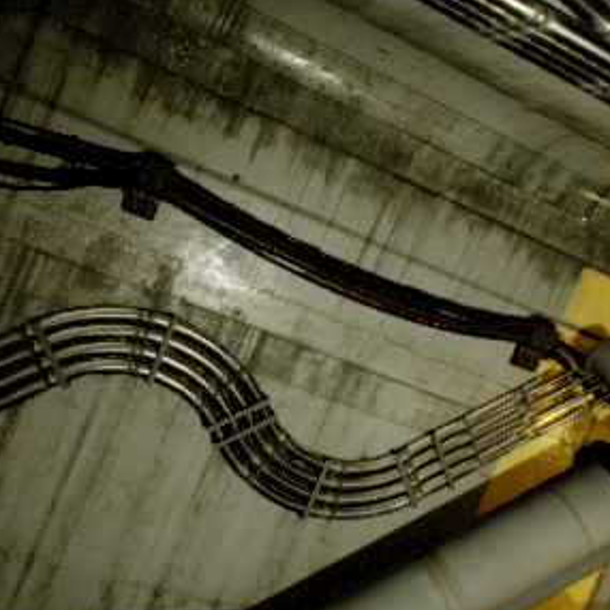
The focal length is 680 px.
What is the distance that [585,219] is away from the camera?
5.15m

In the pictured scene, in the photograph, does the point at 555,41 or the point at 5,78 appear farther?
the point at 5,78

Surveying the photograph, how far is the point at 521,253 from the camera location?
16.6ft

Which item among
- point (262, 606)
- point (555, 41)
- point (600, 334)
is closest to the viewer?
point (555, 41)

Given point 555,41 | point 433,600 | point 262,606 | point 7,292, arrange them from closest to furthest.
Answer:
point 555,41 → point 7,292 → point 433,600 → point 262,606

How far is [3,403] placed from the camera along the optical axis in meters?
4.04

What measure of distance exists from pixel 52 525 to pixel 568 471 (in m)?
3.49

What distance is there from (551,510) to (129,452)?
2788 millimetres

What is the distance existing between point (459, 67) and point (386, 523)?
322 centimetres

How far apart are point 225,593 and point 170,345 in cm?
186

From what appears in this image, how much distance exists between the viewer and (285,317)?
4592 millimetres

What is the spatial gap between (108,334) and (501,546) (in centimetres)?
286

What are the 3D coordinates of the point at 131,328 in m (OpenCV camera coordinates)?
(-1.09, 0.13, 4.20)

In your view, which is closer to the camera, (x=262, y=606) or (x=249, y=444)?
(x=249, y=444)

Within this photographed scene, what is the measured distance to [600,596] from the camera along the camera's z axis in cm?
608

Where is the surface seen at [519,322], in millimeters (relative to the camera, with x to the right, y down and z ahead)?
(1485, 85, 5066)

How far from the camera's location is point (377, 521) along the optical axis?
5.22 meters

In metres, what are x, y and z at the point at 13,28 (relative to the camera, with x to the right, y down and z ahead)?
(-1.66, -1.58, 3.60)

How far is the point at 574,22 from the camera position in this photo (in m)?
2.80

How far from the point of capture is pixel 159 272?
13.9 feet

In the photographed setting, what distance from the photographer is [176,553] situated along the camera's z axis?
4.76 meters

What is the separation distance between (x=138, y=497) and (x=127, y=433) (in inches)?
17.8

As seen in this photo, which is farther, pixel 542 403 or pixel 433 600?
pixel 542 403
